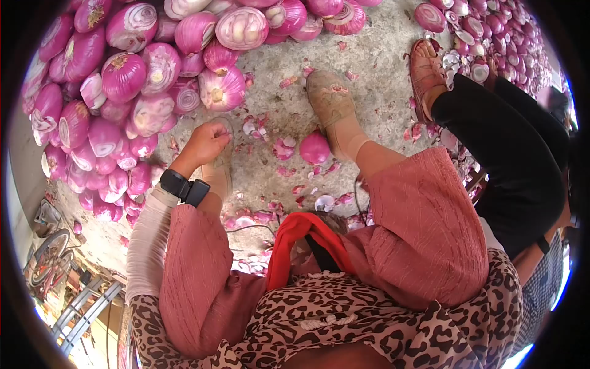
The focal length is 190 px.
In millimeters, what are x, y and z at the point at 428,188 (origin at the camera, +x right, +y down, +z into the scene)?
(147, 10, 171)

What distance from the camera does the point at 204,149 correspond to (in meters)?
0.30

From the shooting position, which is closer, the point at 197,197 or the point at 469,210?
the point at 469,210

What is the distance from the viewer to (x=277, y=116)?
0.42 metres

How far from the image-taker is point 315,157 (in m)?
0.43

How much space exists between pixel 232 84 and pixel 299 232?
12.15 inches

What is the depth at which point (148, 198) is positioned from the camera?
9.55 inches

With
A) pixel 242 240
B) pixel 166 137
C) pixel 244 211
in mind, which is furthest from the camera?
pixel 242 240

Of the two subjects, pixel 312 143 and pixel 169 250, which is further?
pixel 312 143

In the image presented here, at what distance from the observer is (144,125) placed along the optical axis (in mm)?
247

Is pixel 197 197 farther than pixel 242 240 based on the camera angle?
No

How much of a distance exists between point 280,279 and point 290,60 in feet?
1.43

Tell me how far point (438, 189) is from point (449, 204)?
2.7 centimetres

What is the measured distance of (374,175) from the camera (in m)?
0.27

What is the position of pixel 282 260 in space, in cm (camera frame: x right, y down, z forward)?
(-2.4, 14.1, 30.8)

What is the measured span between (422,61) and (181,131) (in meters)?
0.64

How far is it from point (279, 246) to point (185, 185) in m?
0.20

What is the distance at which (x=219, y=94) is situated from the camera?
30.5 centimetres

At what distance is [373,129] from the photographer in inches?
18.55

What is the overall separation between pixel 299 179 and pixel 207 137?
29.2 cm

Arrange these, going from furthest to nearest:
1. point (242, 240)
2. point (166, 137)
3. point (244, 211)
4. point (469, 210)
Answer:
point (242, 240)
point (244, 211)
point (166, 137)
point (469, 210)

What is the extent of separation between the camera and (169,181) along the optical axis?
259 mm

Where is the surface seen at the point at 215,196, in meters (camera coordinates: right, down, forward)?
(-0.177, 0.038, 0.387)
